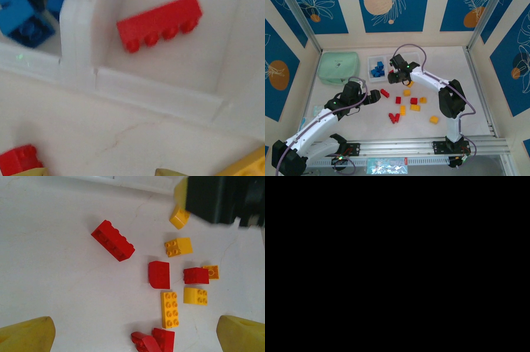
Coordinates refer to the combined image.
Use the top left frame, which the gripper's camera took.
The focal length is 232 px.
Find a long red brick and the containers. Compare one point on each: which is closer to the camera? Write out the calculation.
Long red brick: pixel (159, 22), depth ≈ 17.9 cm
Containers: pixel (77, 33), depth ≈ 14.9 cm
Depths: 14.9 < 17.9
Closer: containers
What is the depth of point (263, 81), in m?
0.130
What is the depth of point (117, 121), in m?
0.211
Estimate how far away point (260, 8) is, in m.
0.150
